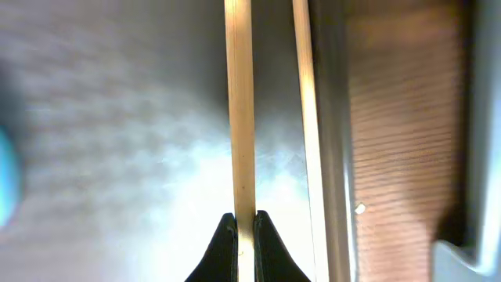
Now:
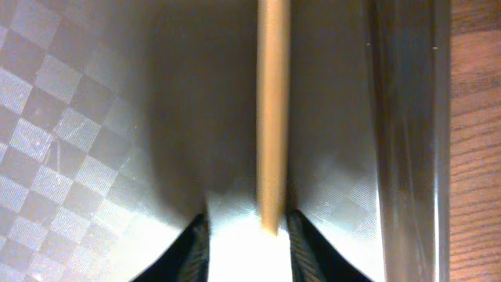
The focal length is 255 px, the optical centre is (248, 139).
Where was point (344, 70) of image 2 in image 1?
[291, 37]
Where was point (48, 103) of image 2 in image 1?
[104, 50]
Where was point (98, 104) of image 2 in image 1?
[135, 52]
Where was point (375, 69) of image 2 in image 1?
[311, 37]
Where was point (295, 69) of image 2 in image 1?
[260, 35]
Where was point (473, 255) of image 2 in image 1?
[384, 177]
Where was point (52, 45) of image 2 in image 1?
[111, 13]
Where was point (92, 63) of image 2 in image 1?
[134, 26]
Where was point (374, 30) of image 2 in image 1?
[310, 13]
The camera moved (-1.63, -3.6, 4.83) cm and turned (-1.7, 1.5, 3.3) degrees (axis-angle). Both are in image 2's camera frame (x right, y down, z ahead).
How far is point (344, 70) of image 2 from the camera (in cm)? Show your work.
Same point in image 1: (291, 37)
Lens distortion: small
Without the rotation = (291, 37) rotated by (1.7, -1.5, -3.3) degrees = (278, 26)
Shift in x = 278 - 344 = -66 px
Pixels from centre = 278 - 248 = 30 px
Depth = (focal length * move right - pixels from centre * move ahead) / shift = (255 * (-1.63) - 30 * 4.83) / (-66) = (-415.65 - 144.9) / (-66) = -560.55 / (-66) = 8.5 cm
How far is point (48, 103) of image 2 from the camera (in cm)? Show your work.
Same point in image 1: (104, 50)
Lens distortion: small
Without the rotation = (104, 50) rotated by (1.7, -1.5, -3.3) degrees = (88, 49)
Shift in y = 49 - 103 = -54 px
Pixels from centre = 49 - 139 = -90 px
Depth = (focal length * move down - pixels from centre * move ahead) / shift = (255 * (-3.6) - (-90) * 4.83) / (-54) = (-918 - (-434.7)) / (-54) = -483.3 / (-54) = 9.0 cm
